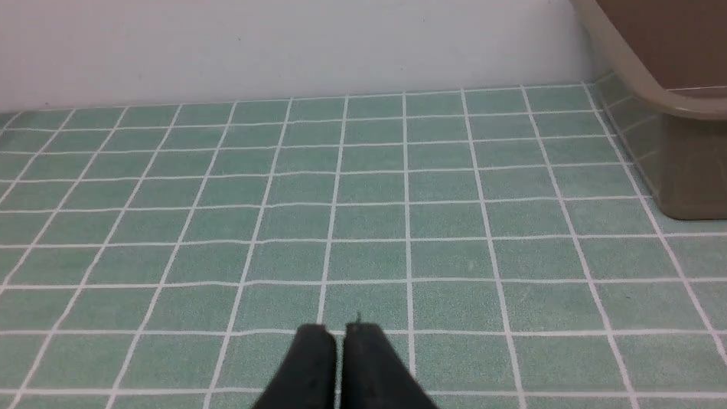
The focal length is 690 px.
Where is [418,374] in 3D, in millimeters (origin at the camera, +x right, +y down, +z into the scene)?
(26, 80, 329)

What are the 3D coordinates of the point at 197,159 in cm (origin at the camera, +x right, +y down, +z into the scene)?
(-12.4, -3.3, 50.9)

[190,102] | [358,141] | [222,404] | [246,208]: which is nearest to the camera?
[222,404]

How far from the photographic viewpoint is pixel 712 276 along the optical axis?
0.377 meters

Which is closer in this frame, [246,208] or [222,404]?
[222,404]

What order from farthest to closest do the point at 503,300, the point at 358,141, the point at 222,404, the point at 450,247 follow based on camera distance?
the point at 358,141 → the point at 450,247 → the point at 503,300 → the point at 222,404

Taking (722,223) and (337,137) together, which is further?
(337,137)

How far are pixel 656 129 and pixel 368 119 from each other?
0.730 ft

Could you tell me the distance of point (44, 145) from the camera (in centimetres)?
53.9

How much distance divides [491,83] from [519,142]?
0.091 meters

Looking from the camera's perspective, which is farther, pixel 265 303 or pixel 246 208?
pixel 246 208

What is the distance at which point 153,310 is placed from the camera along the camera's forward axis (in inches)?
14.73

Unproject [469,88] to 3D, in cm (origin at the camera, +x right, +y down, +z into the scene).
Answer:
(8.8, -9.7, 58.1)

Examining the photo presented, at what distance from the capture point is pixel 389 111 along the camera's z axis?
55.7cm

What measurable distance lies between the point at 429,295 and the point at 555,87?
273 mm

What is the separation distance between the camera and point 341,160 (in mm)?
498

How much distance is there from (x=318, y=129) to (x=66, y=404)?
0.940ft

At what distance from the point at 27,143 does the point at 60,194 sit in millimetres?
96

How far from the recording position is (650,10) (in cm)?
51.0

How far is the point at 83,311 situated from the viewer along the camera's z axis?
37.6 centimetres

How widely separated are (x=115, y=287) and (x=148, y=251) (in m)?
0.035

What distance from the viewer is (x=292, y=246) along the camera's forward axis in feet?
1.369

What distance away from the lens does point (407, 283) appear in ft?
1.256
